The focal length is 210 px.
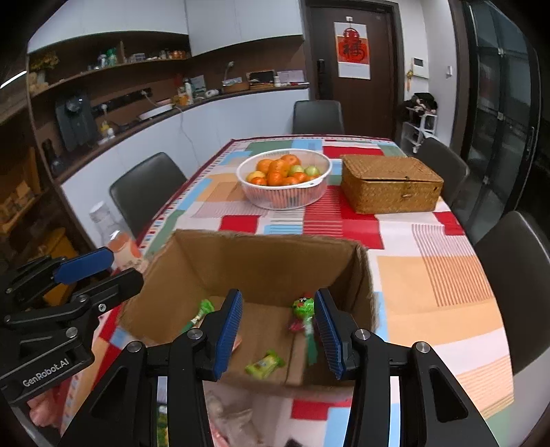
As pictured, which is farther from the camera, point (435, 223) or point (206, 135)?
point (206, 135)

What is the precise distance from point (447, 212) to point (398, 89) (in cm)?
188.5

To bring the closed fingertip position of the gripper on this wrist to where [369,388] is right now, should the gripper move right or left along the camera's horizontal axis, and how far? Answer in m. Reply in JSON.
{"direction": "right", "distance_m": 0.026}

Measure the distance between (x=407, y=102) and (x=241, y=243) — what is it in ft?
7.343

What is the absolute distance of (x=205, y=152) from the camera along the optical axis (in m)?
1.664

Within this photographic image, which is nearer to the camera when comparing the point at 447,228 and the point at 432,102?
the point at 447,228

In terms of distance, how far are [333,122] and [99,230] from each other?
1578 millimetres

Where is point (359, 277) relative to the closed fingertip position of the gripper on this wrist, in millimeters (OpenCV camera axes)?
(80, 4, 71)

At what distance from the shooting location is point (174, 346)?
0.065m

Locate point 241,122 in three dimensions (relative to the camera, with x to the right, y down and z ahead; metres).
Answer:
(-0.342, -1.066, 1.753)

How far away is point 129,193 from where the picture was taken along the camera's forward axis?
2.297 feet

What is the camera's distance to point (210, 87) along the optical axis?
5.742ft

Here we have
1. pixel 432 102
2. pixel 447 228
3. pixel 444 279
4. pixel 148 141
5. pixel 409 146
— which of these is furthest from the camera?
pixel 409 146

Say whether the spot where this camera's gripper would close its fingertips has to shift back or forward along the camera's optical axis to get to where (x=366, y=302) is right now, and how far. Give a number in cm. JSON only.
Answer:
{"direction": "forward", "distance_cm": 3.8}

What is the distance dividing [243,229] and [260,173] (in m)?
0.196

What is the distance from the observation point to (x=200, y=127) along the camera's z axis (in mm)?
1534

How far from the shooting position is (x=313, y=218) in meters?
0.484

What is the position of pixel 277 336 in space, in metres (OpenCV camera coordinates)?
(-0.001, 0.143, 0.281)

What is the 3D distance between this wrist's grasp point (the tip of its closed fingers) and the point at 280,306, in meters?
0.199

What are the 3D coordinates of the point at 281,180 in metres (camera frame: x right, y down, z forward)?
(0.007, -0.136, 0.495)

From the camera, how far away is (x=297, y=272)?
254 mm

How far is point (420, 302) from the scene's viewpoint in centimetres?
28.9

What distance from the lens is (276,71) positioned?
1.584 meters

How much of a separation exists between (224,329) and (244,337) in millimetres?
233

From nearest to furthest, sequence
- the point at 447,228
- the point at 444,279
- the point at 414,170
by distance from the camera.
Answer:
the point at 444,279
the point at 447,228
the point at 414,170

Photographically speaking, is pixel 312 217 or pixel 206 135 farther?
pixel 206 135

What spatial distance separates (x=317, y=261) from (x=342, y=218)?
0.269 m
